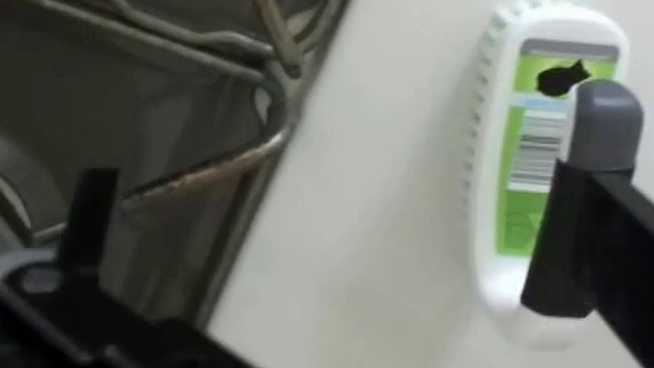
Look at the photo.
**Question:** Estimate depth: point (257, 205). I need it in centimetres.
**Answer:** Roughly 30.4 cm

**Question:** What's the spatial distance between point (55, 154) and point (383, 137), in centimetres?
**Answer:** Roughly 12.2 cm

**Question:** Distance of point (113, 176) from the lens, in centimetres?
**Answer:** Roughly 14.7 cm

